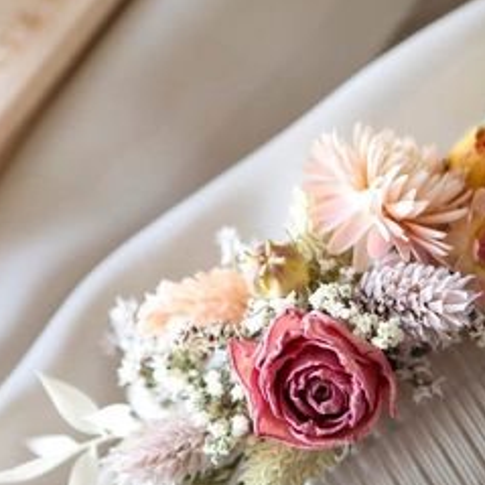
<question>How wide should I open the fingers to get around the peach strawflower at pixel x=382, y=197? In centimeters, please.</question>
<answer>2.8 cm</answer>
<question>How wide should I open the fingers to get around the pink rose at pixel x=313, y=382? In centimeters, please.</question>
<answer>2.9 cm</answer>
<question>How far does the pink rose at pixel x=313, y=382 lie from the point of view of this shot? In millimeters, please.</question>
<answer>307 mm</answer>
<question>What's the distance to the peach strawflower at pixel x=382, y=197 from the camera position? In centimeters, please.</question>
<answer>31.7 cm</answer>
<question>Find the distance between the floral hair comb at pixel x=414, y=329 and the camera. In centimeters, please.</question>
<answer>31.6 cm</answer>
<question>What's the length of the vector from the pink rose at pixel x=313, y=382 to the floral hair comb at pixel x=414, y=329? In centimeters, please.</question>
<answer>2.1 cm</answer>
